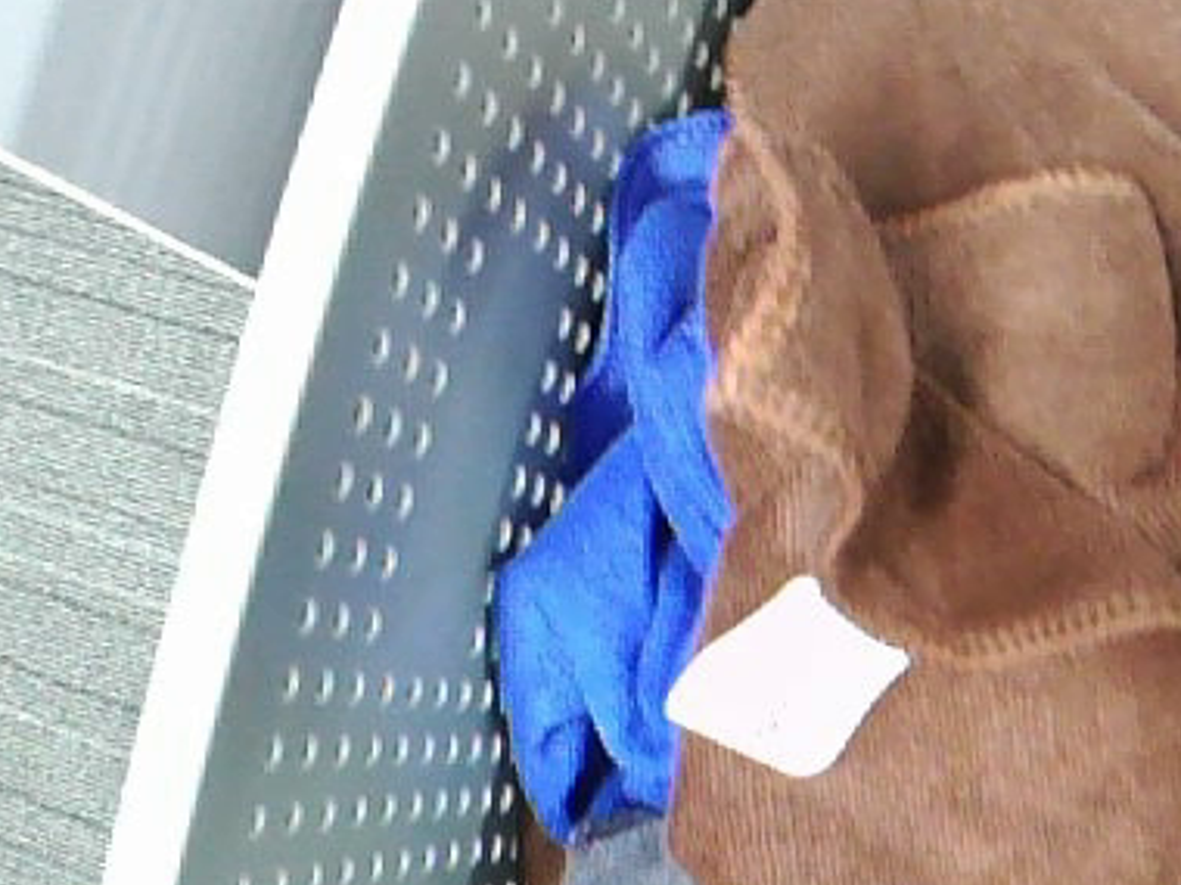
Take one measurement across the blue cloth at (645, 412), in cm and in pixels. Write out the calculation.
Actual size: about 14.1 cm
Edge pixels: (551, 834), (712, 113)
Size in pixels = sqrt((712 - 551)^2 + (834 - 113)^2) = 739 px
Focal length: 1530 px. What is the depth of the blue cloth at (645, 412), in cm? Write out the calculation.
Depth = focal length * actual size / size in pixels = 1530 * 14.1 / 739 = 29.2 cm
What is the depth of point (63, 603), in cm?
125.7
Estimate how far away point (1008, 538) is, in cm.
22.4
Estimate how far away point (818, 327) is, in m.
0.18
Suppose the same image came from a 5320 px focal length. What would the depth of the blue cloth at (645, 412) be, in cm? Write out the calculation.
Depth = focal length * actual size / size in pixels = 5320 * 14.1 / 739 = 101.5 cm
